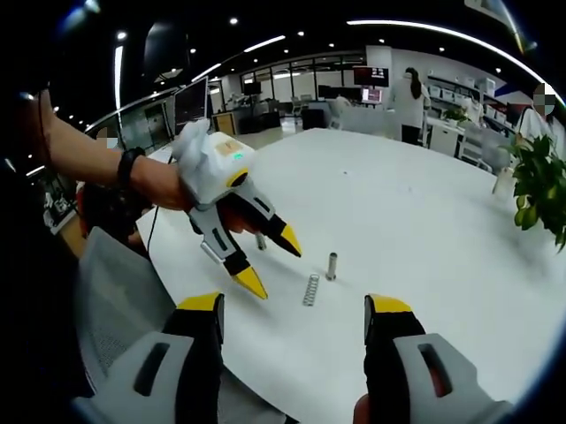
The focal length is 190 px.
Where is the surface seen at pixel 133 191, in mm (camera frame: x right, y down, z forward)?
(-223, -36, 198)

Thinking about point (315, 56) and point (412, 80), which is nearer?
point (412, 80)

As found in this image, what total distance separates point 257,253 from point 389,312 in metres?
0.301

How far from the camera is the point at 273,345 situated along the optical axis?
8.33 inches

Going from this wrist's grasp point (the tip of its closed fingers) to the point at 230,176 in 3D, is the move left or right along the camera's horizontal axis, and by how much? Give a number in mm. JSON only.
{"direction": "left", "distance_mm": 58}

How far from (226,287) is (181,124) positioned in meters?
0.757

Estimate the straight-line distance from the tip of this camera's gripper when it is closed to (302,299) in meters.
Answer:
0.159

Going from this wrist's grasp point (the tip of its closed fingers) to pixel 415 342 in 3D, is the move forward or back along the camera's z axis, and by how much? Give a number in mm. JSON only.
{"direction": "back", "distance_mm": 79}

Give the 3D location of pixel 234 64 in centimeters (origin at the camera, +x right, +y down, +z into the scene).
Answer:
(-185.9, -512.3, 456.2)

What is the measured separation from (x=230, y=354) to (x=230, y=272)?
0.134 meters

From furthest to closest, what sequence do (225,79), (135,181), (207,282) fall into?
(225,79) > (207,282) > (135,181)

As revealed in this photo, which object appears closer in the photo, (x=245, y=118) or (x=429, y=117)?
(x=429, y=117)

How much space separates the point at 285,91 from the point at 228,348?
6.517 m

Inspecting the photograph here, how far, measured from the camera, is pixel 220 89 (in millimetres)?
4878

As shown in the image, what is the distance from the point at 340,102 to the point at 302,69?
3854 millimetres

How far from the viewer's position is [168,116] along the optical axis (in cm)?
448.2

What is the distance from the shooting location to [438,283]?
0.240 meters

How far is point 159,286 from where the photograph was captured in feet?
1.063

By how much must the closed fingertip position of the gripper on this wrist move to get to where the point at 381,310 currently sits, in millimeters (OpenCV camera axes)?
(43, -14, -47)

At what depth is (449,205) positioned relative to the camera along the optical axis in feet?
1.317

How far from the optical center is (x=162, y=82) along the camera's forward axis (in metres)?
3.822

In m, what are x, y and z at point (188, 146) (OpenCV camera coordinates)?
(-0.087, -0.060, 0.136)

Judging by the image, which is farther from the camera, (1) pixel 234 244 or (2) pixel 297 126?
(2) pixel 297 126

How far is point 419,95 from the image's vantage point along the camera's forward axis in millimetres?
1508

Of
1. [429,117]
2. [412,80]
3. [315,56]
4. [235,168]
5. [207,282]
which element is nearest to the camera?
[235,168]

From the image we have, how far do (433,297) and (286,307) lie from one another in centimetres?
24.8

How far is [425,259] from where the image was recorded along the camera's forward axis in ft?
0.939
